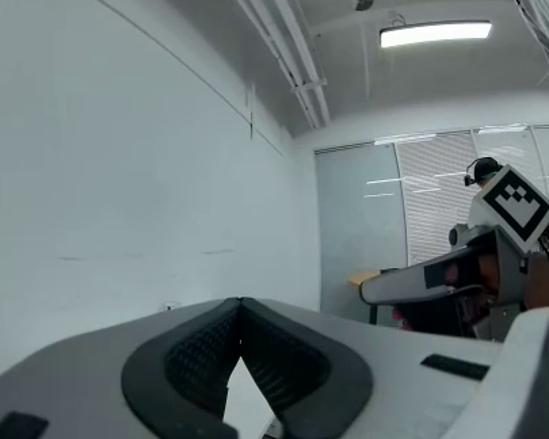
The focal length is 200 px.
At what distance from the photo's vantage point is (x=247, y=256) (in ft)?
4.836

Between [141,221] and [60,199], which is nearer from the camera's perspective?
[60,199]

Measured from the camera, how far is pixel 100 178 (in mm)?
550

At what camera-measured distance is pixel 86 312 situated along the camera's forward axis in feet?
1.580

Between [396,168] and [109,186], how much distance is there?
2.824m

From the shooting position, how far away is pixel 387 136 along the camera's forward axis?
241.9cm

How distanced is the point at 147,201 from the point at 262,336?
0.838 m

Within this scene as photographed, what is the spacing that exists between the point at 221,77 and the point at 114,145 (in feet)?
3.474

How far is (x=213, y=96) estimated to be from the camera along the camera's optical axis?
117.7 cm

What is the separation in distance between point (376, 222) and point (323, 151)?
1.172 meters

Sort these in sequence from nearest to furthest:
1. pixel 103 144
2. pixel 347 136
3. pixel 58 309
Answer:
1. pixel 58 309
2. pixel 103 144
3. pixel 347 136

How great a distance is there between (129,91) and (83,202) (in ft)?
1.679

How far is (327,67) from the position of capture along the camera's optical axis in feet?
8.557

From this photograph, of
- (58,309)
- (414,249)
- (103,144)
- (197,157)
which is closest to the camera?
(58,309)

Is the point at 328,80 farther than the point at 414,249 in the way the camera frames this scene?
Yes

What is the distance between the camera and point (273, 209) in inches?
76.82

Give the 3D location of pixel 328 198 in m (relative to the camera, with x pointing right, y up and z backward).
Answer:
(0.712, 0.268, -2.676)

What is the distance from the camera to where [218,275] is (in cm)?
116.3

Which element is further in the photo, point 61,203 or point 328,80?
point 328,80

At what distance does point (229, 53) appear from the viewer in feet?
4.582

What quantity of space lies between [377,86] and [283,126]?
152.3cm

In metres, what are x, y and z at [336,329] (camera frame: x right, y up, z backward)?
(0.026, -0.045, -0.079)

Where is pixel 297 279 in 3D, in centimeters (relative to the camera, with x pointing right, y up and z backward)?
(28.6, -73.0, -247.5)
